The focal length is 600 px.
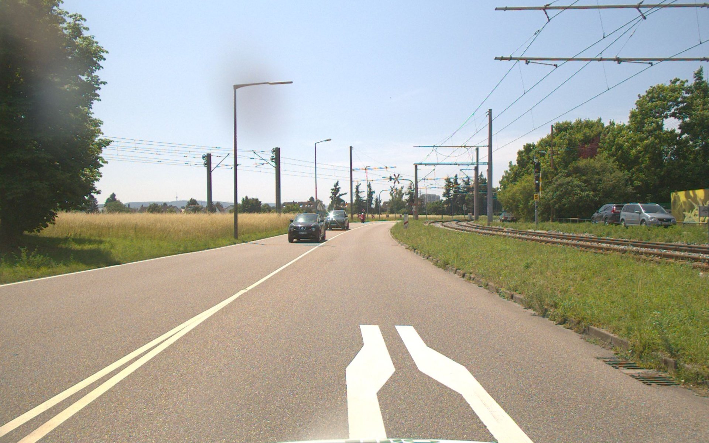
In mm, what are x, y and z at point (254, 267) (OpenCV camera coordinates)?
(-3213, 1439, 18114)

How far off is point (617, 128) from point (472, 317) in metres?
60.7

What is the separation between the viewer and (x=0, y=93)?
21.1 metres

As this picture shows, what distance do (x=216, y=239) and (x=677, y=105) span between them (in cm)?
5000

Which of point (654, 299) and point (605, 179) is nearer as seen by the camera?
point (654, 299)

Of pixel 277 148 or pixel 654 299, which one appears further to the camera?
pixel 277 148

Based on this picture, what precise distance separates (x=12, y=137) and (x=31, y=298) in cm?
1017

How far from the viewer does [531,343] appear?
25.1 feet

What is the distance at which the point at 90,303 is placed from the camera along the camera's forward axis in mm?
10612

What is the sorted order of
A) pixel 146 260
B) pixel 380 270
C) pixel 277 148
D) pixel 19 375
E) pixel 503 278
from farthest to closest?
pixel 277 148 → pixel 146 260 → pixel 380 270 → pixel 503 278 → pixel 19 375

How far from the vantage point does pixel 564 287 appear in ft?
34.6

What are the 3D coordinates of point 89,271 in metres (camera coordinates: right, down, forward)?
(-7.58, 1.43, 16.69)

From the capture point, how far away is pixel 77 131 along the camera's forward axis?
895 inches

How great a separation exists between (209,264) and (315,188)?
44.2 meters

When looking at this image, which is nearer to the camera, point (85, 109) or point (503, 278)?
point (503, 278)

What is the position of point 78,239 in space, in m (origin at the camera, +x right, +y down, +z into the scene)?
(-13.34, 0.98, 28.25)

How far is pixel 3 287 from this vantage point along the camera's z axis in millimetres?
12877

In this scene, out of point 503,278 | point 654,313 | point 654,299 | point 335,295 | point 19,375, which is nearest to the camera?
point 19,375

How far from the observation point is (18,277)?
14181 millimetres

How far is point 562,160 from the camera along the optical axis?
64495 mm

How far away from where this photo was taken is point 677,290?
8391mm

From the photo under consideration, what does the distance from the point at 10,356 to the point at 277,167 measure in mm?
52196

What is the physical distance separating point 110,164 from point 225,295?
1269cm
